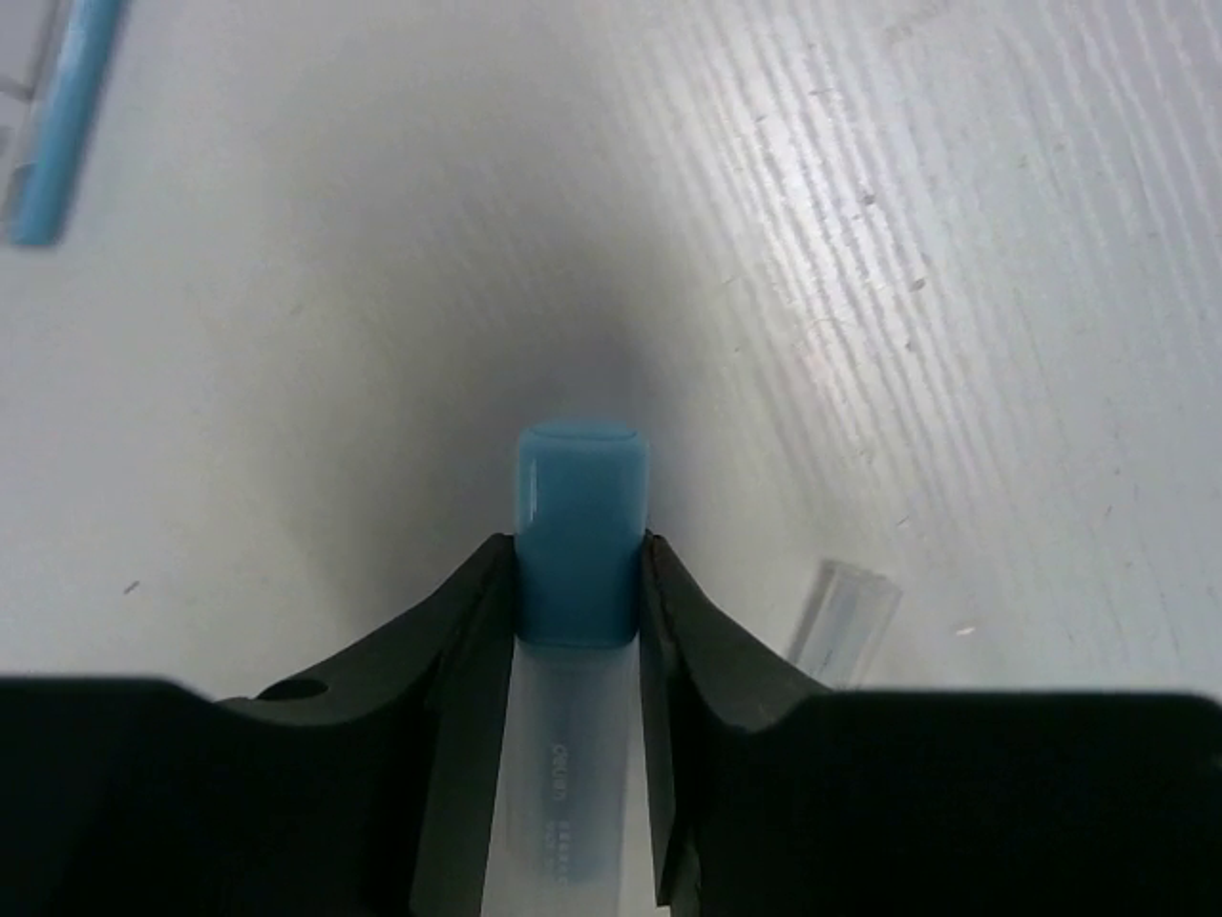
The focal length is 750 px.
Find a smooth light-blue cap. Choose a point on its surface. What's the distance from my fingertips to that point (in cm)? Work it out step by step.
Where the fingertips would meet: pixel (579, 553), depth ≈ 14.9 cm
Smooth light-blue cap: pixel (577, 535), depth ≈ 13.2 cm
Ahead = object depth - fingertip depth = 13.2 - 14.9 = -1.7 cm
Right of the fingertips ≈ 0.0 cm
Down from the fingertips ≈ -0.5 cm
Straight-line distance = sqrt(ahead^2 + right^2 + down^2) = sqrt((-1.7)^2 + 0.0^2 + (-0.5)^2) = 1.8 cm
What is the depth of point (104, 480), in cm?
16.8
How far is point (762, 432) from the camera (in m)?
0.153
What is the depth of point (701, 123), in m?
0.139
